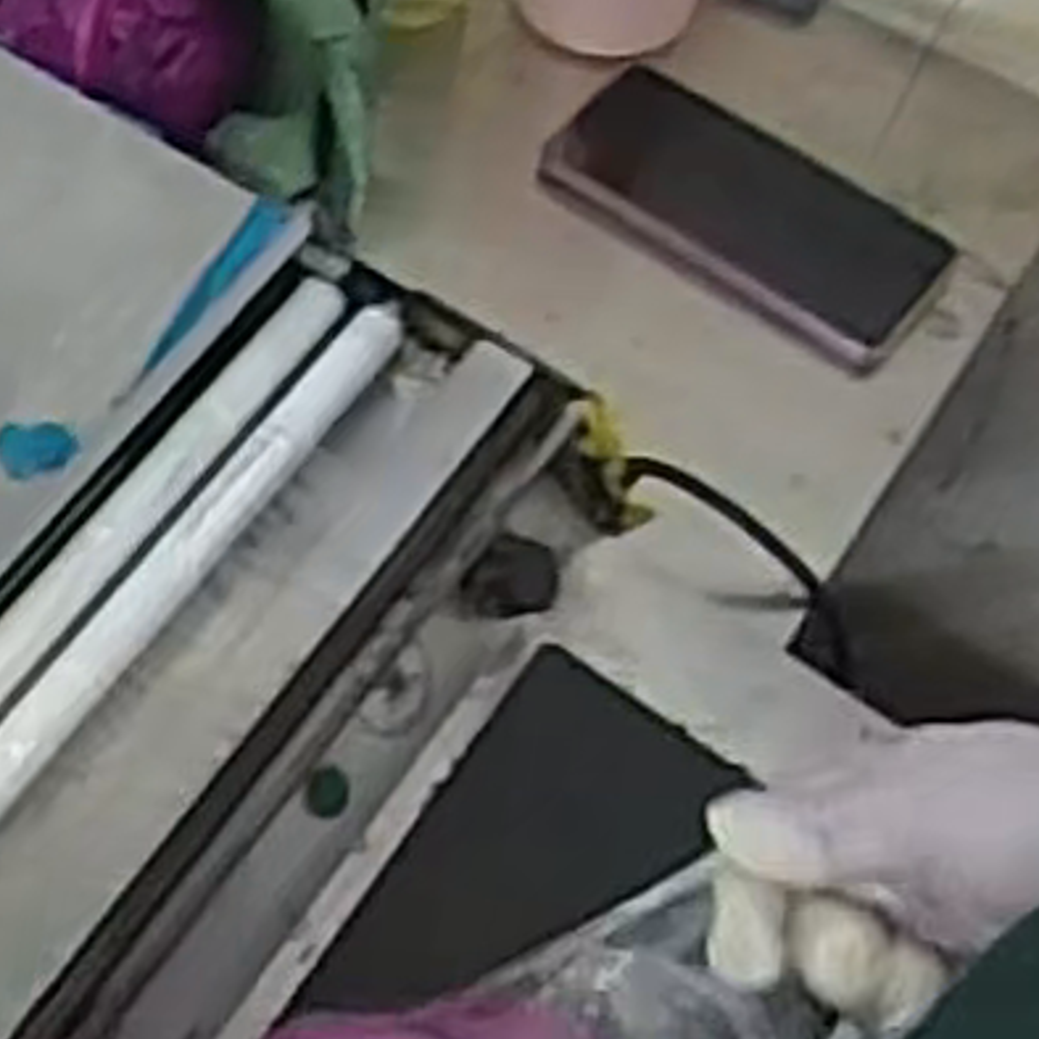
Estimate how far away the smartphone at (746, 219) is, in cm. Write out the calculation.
Edge pixels: (574, 113), (913, 317)
True size across the view ≈ 16.3 cm
Apparent size = √((913 − 574)² + (317 − 113)²) = 396 px
Focal length ≈ 2080 px
Distance from the camera = focal length × true size / apparent size = 2080 × 16.3 / 396 = 85.6 cm
